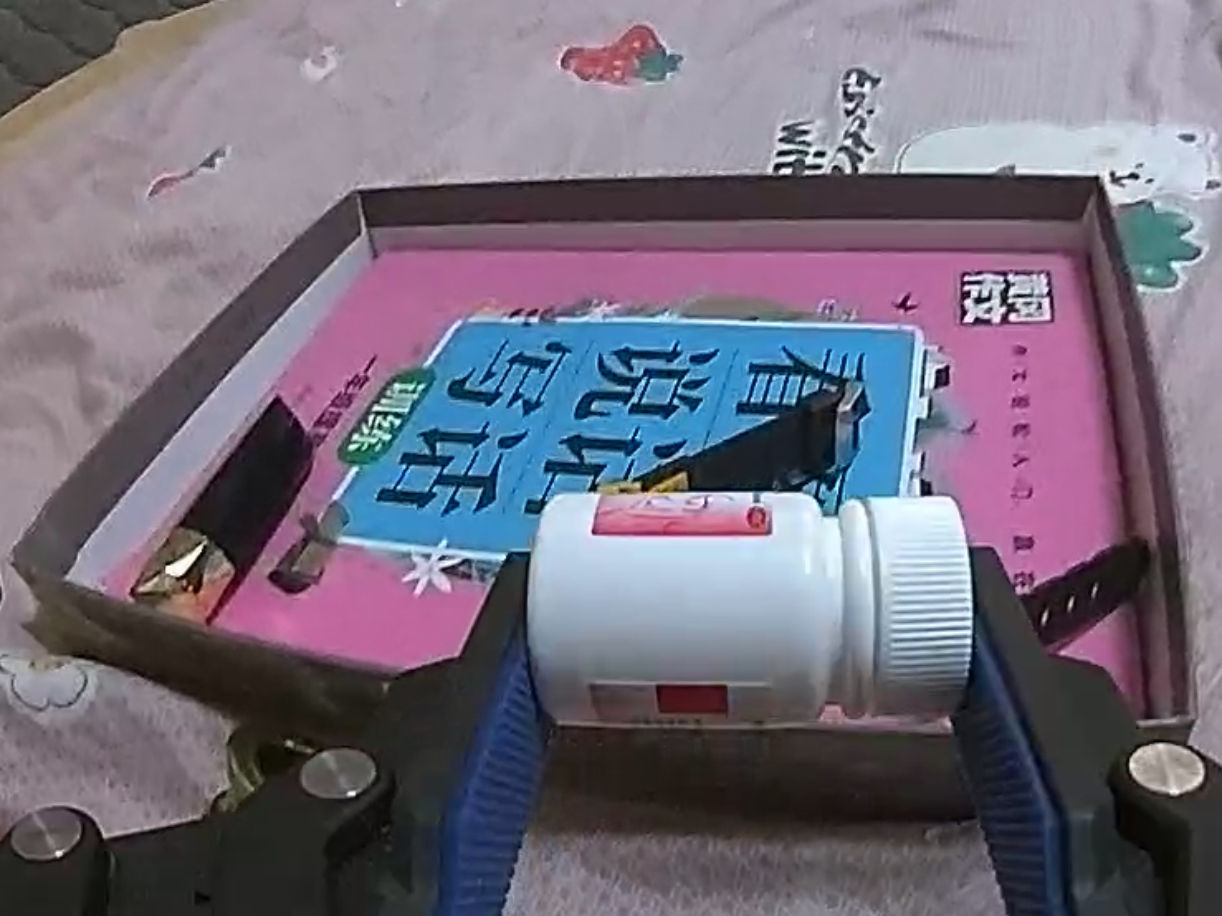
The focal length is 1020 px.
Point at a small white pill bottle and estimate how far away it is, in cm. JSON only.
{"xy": [668, 609], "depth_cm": 10.0}
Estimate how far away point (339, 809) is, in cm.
7.0
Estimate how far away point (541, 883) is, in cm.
19.5
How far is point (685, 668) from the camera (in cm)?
10.0
